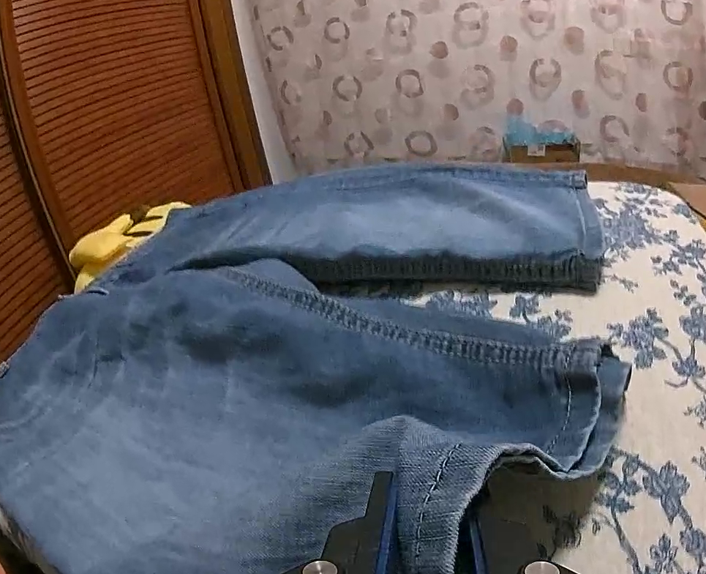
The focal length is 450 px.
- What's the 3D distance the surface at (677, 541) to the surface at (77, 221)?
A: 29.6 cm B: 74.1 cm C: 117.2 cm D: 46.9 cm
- C: 117.2 cm
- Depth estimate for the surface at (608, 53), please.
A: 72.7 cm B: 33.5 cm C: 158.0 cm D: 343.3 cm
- C: 158.0 cm
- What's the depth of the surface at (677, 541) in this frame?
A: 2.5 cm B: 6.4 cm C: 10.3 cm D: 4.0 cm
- C: 10.3 cm
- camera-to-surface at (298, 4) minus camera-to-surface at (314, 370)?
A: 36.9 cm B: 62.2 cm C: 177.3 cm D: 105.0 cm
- C: 177.3 cm
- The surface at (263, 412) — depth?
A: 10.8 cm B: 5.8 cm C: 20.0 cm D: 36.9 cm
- C: 20.0 cm
